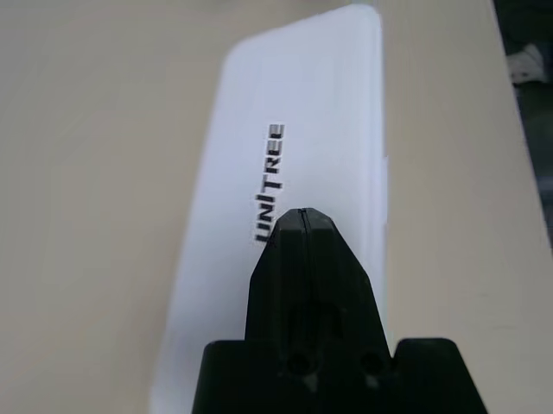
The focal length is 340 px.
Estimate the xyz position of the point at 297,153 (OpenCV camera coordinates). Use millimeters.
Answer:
(9, -25, 155)

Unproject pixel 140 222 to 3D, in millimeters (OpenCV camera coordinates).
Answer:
(-73, 7, 181)

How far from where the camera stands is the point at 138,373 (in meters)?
0.150

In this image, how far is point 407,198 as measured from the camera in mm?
169

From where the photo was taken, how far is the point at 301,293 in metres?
0.076

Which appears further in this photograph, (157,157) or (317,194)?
(157,157)

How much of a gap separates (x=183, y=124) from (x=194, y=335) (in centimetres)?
12.5

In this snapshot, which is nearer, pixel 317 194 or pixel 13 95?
pixel 317 194

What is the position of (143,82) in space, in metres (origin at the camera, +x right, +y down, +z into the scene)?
(-0.089, -0.085, 0.224)

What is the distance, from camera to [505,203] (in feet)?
0.532

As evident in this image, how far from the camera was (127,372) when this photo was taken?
15.0 centimetres

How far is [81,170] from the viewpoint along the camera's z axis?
7.87 inches

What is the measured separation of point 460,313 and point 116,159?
0.197 m

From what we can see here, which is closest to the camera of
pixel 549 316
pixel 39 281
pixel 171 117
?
pixel 549 316

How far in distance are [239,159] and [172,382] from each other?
10.3 centimetres

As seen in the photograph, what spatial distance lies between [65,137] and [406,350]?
0.752 ft

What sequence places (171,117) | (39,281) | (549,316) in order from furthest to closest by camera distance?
(171,117) > (39,281) > (549,316)

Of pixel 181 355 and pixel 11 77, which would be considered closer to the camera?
pixel 181 355

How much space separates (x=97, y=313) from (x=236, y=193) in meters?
0.090

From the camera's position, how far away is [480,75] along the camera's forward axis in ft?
0.638

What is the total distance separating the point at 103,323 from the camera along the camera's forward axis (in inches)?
6.32

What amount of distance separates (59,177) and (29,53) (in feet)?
0.403

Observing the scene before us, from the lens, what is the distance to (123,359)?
0.500 feet
